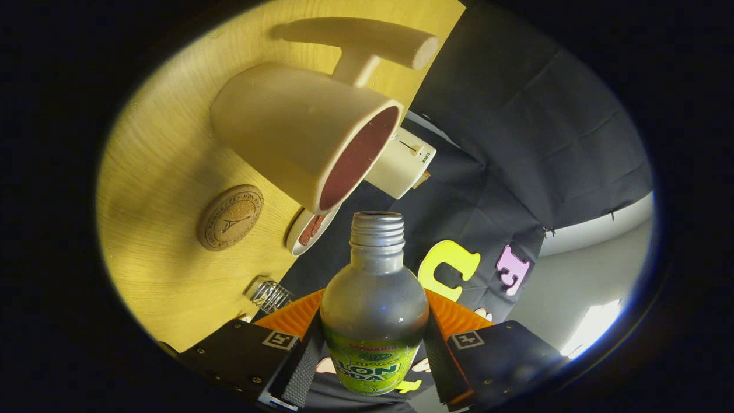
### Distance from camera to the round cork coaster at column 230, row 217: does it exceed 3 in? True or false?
True.

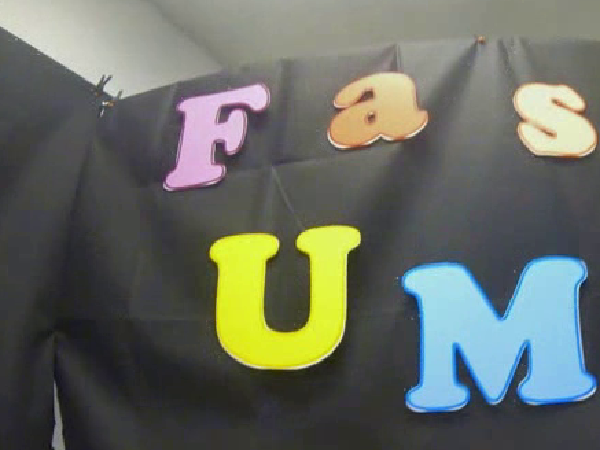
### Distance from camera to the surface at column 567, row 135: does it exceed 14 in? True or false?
True.

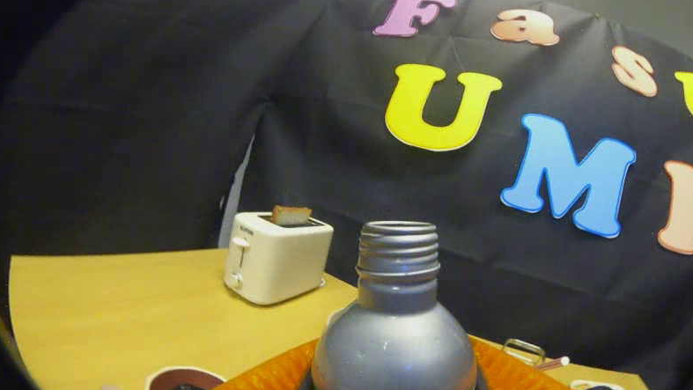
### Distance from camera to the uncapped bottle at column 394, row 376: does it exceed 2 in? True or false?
True.

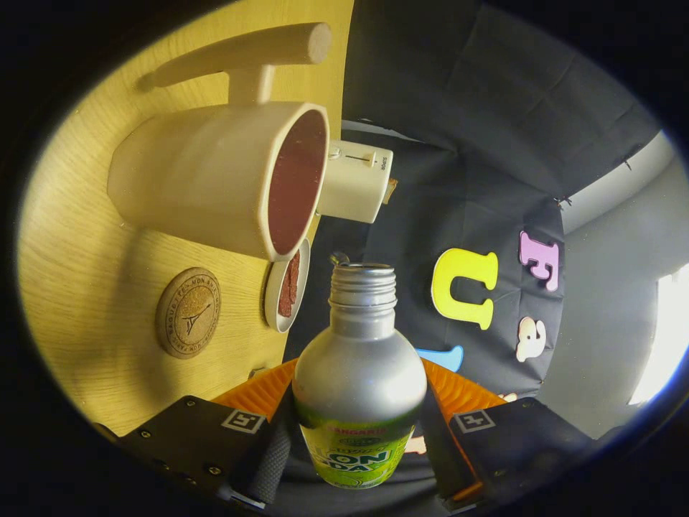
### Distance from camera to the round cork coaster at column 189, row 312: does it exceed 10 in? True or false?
False.

